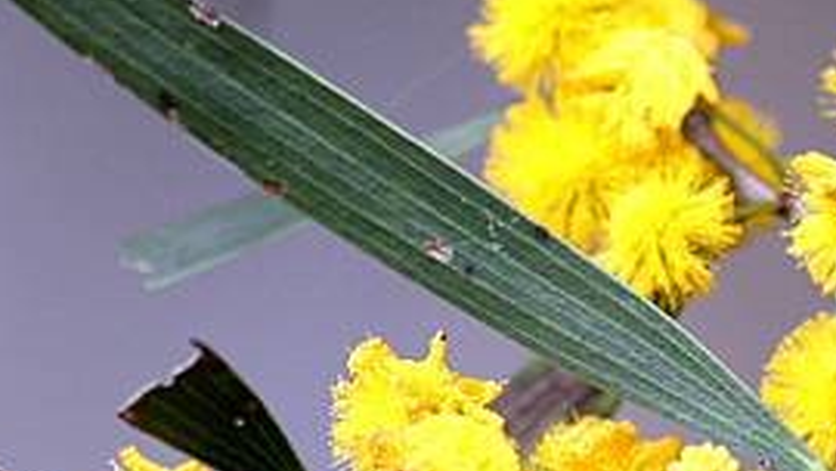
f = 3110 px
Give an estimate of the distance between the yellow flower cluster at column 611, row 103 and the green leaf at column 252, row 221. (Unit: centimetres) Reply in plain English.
The green leaf at column 252, row 221 lies at a distance from the yellow flower cluster at column 611, row 103 of about 2.9 centimetres.

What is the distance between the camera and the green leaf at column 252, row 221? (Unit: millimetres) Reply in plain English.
The green leaf at column 252, row 221 is at a depth of 173 millimetres.

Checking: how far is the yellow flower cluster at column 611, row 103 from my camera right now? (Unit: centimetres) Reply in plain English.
The yellow flower cluster at column 611, row 103 is at a depth of 15.4 centimetres.

